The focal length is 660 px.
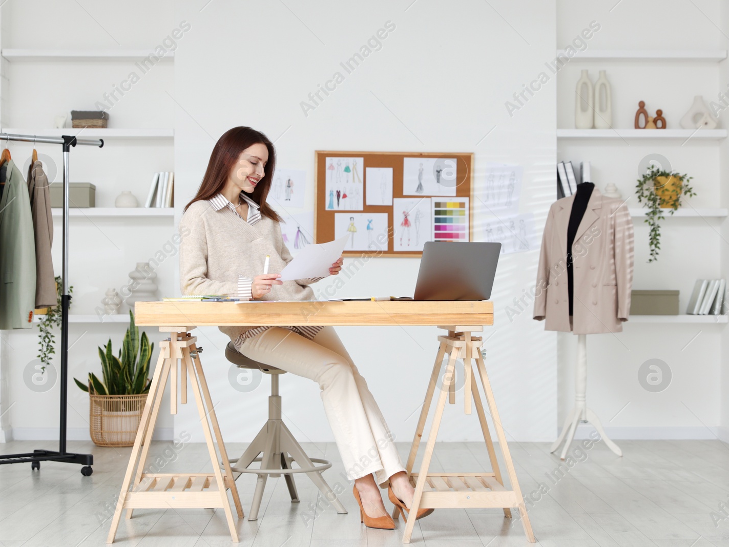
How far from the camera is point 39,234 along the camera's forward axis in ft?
9.84

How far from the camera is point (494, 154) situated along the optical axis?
149 inches

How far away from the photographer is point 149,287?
3720 millimetres

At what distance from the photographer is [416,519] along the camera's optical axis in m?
2.23

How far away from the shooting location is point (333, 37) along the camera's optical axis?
3.74 m

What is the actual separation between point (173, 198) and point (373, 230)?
1.17 metres

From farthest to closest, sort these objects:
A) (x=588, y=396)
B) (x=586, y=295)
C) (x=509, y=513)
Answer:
(x=588, y=396)
(x=586, y=295)
(x=509, y=513)

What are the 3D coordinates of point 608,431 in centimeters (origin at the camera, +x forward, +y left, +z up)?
(389, -143, -93)

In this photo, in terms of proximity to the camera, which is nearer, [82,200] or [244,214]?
[244,214]

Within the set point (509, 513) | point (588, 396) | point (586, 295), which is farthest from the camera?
point (588, 396)

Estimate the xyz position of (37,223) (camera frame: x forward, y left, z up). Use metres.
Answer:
(3.01, 1.51, 0.23)

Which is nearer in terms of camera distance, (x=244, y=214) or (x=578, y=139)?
(x=244, y=214)

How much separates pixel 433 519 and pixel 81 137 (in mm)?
2899

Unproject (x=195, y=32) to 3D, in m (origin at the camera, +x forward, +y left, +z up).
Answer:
(3.70, 0.95, 1.36)

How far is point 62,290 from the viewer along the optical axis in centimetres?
325

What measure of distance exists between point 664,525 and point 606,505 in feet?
0.85

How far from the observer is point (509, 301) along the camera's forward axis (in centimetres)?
376

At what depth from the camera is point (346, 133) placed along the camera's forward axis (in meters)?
3.73

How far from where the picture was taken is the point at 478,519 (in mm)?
2308

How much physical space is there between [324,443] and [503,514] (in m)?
1.49

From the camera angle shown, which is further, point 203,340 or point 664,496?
point 203,340

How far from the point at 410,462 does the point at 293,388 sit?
58.0 inches

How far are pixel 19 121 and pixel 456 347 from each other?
10.4 feet
